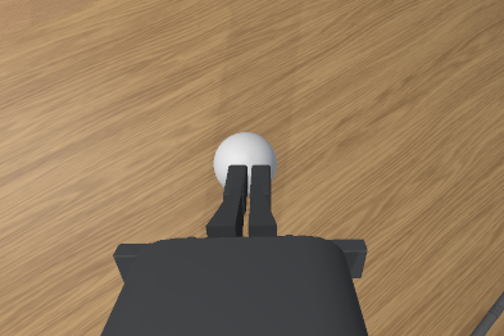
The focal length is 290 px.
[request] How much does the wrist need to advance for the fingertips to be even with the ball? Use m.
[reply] 0.065 m
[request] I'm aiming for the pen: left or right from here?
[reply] right
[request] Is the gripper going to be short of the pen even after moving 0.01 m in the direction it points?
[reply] yes
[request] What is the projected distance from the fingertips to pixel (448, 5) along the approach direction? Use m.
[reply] 0.283 m
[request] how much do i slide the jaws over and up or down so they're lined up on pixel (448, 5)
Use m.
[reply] 0.249 m to the right; 0.061 m up
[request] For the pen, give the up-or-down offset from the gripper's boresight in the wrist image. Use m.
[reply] 0.187 m down
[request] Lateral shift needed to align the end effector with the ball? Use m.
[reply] 0.009 m to the left
